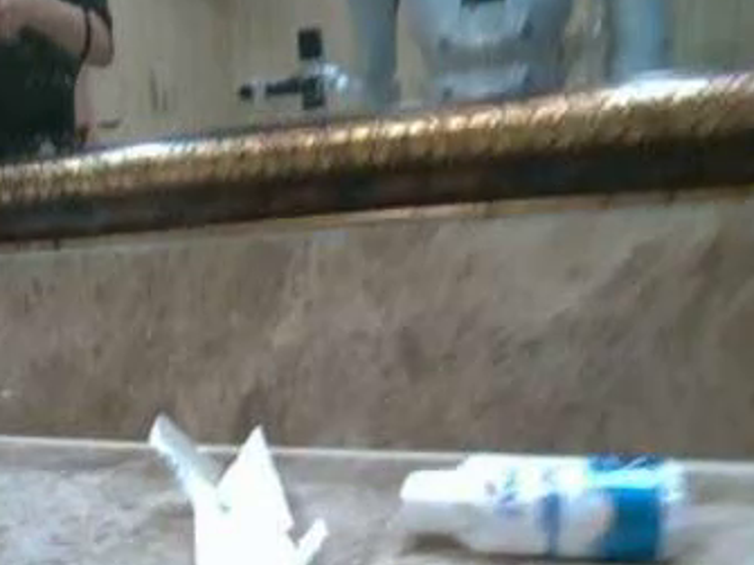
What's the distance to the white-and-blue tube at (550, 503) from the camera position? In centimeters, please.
From where the picture was taken, the white-and-blue tube at (550, 503) is about 37.1 centimeters away.
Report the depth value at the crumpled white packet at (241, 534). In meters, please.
The range from the camera to the crumpled white packet at (241, 534) is 0.368 meters.
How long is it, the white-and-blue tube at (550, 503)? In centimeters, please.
At full length, the white-and-blue tube at (550, 503) measures close to 14.0 centimeters.
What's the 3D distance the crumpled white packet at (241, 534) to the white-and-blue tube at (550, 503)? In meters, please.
Straight-line distance, the crumpled white packet at (241, 534) to the white-and-blue tube at (550, 503): 0.156 meters.
